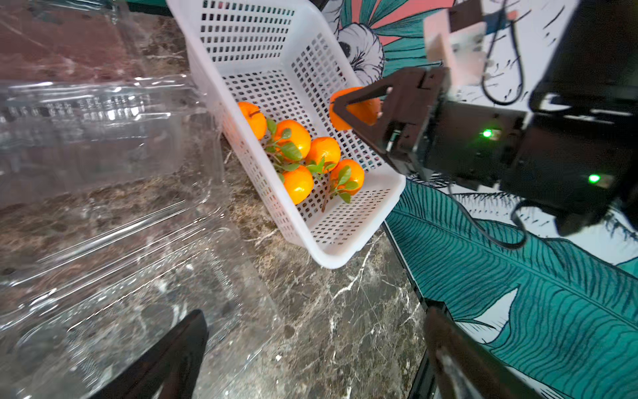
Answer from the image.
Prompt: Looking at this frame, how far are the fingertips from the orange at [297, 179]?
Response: 9.1 in

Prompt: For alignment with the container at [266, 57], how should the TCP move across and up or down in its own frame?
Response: 3.3 in left and 4.4 in up

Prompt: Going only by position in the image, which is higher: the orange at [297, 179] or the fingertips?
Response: the orange at [297, 179]

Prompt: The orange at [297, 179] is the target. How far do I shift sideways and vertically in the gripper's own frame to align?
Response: 0.9 in left and 1.5 in down

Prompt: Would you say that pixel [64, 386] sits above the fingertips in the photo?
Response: no

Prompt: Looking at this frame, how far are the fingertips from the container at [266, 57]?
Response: 16.8 in

